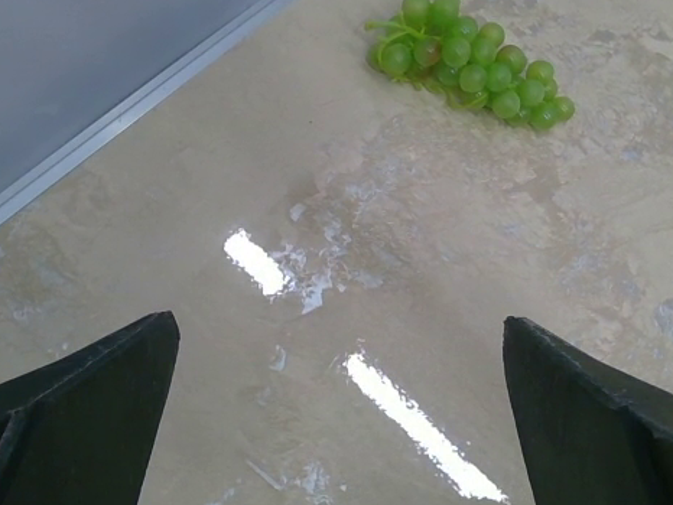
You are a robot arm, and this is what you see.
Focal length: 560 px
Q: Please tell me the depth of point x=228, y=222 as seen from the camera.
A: 0.347 m
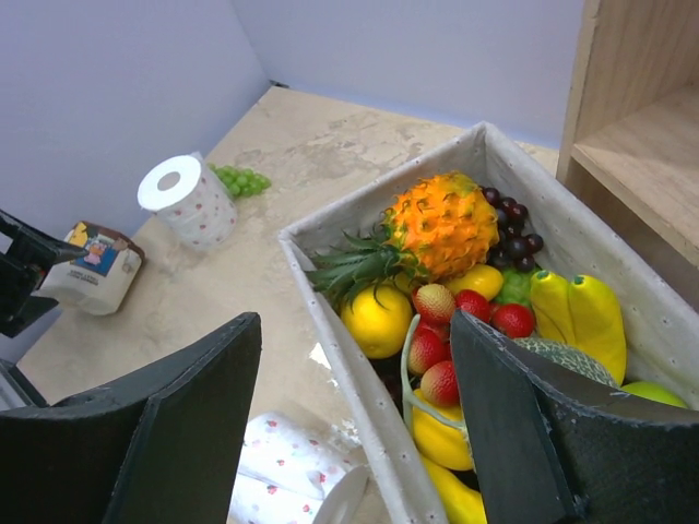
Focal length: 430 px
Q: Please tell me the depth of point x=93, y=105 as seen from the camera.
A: 0.688 m
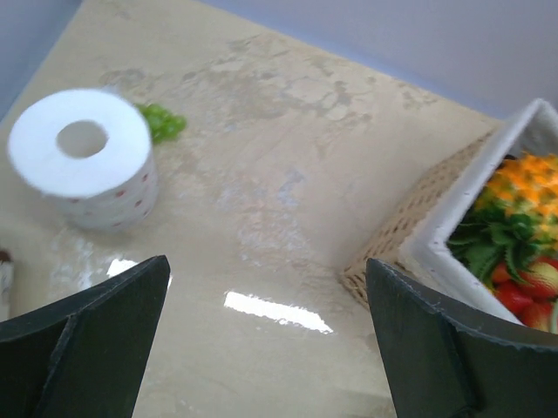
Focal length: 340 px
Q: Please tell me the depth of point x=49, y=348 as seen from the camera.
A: 0.073 m
